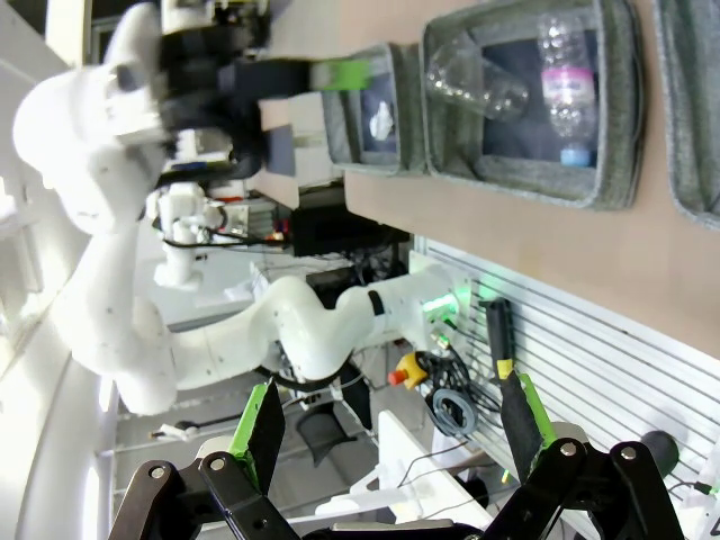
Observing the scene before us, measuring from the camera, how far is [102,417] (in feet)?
11.060

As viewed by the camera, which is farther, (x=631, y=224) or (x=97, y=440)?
(x=97, y=440)

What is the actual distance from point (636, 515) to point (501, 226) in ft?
1.709

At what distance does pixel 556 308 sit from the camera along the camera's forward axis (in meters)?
0.659

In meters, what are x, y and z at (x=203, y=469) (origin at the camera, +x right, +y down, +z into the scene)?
(-0.041, 0.050, 0.096)

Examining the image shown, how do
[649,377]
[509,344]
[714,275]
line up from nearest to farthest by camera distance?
[714,275] < [649,377] < [509,344]

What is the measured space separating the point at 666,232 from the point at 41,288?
137.03 inches

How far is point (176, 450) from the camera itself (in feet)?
10.580

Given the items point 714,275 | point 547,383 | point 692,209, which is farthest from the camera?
point 547,383

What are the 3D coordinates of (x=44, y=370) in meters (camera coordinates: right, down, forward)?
(-2.290, 0.655, 2.340)

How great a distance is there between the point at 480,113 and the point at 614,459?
1.670ft

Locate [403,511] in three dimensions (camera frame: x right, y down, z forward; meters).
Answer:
(0.116, 0.591, 0.944)

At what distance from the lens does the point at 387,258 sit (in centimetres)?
271.1

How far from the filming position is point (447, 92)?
1.698 ft

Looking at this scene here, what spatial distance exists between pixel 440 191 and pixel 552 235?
238 millimetres

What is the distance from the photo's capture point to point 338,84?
0.934 ft

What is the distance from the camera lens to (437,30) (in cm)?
48.0

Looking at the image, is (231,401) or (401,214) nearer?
(401,214)

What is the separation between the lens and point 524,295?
72.6 centimetres

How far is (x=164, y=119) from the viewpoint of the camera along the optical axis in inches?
11.18

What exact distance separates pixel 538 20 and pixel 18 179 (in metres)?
3.510

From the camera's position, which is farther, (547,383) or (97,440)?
(97,440)

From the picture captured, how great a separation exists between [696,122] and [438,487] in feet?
2.953
